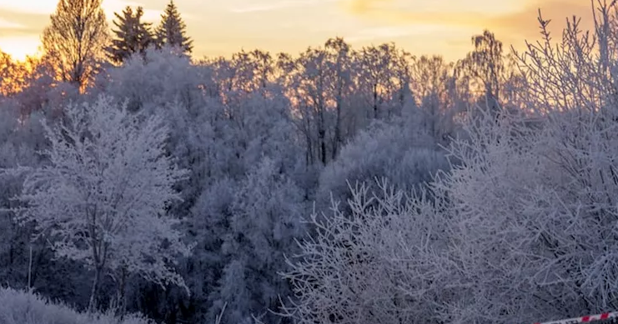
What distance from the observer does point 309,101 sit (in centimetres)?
5804

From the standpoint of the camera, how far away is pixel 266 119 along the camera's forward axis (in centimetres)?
4573

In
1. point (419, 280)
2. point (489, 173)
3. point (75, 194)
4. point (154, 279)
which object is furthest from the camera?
point (154, 279)

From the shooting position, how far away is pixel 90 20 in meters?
54.0

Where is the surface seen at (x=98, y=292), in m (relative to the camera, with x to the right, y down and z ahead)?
(-7.84, 4.93, 34.04)

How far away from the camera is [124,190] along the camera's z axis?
31.1 m

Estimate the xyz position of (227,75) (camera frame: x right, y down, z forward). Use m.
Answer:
(-4.50, -4.81, 50.13)

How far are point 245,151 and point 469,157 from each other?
27304mm

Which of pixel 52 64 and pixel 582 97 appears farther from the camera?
pixel 52 64

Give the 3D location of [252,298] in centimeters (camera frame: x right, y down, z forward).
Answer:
(-250, 608, 3964)

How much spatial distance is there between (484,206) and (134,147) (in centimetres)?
1857

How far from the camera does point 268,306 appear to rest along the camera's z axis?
3909 centimetres

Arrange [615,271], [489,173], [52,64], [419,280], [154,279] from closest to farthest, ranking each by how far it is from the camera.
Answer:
[615,271] < [489,173] < [419,280] < [154,279] < [52,64]

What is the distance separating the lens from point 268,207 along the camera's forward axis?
39.9 m

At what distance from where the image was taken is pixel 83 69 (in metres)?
53.1

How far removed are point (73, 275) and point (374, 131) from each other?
1655 cm

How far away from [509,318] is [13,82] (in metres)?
45.0

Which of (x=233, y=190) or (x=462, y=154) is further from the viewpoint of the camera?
(x=233, y=190)

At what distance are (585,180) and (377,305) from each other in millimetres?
7772

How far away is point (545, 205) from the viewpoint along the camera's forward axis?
557 inches

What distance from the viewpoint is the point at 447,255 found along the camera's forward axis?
55.0ft

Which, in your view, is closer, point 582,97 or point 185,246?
point 582,97

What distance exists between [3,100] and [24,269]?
512 inches
